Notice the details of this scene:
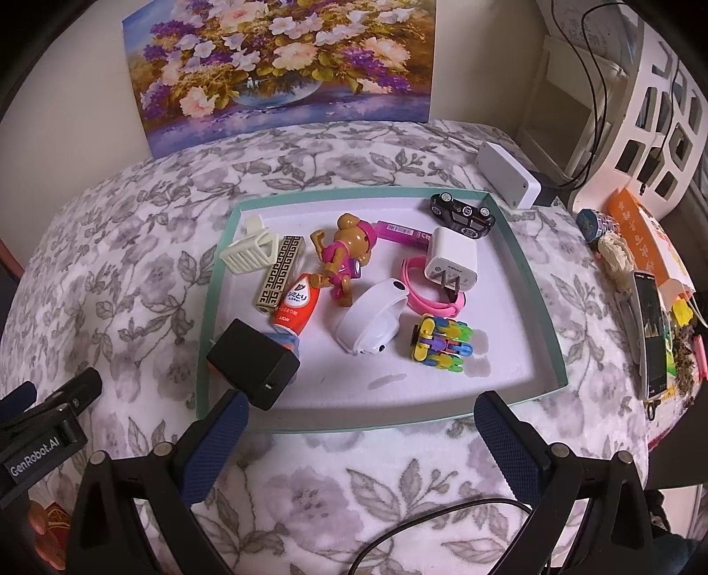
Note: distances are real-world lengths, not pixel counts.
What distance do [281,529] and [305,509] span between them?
28 millimetres

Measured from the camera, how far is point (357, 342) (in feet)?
0.616

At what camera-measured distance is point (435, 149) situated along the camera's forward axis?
1.208 ft

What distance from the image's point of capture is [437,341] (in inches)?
7.18

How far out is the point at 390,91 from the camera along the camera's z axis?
36.9 cm

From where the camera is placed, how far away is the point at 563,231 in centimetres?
29.6

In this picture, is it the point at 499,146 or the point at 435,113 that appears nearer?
the point at 499,146

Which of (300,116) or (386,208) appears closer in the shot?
(386,208)

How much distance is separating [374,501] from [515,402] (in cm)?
13.3

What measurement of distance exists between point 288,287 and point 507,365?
20.4 cm

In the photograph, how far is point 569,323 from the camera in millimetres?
230

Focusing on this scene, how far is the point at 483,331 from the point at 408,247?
4.34 inches

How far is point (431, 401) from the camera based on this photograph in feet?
0.649

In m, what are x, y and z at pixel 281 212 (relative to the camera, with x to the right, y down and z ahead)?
(-0.088, -0.111, 0.284)

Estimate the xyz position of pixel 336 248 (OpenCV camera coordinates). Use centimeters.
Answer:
(-1.8, -5.1, 21.3)

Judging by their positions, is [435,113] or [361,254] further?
[435,113]

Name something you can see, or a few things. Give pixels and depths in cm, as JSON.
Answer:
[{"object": "colourful block toy", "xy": [440, 347], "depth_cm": 18.2}, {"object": "gold patterned lighter", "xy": [281, 276], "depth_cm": 23.1}, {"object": "white curved case", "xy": [372, 318], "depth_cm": 18.2}, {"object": "white plug adapter", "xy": [452, 260], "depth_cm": 19.6}, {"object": "cream toy basket", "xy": [250, 249], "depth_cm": 22.3}, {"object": "black charger block", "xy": [253, 363], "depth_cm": 15.8}]

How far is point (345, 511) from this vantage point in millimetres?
159
